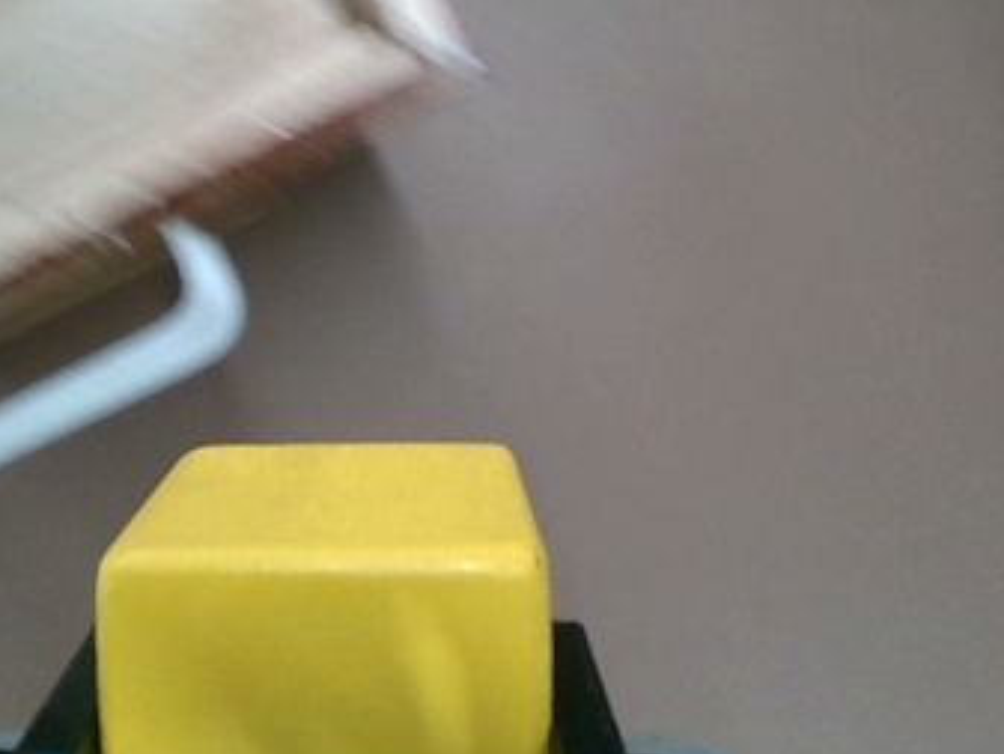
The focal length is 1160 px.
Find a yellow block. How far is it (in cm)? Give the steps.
Location: (320, 615)
Endpoints: (102, 711), (549, 706)
Span in pixels = √((549 − 102)² + (711 − 706)²) = 447 px
Actual span ≈ 5.0 cm
Distance from the camera = focal length × actual span ÷ span in pixels = 1160 × 5.0 ÷ 447 = 13.0 cm
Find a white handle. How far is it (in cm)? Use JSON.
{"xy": [201, 326], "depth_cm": 33.9}
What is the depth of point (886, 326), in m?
0.47
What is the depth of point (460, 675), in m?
0.13
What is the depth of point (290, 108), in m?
0.29
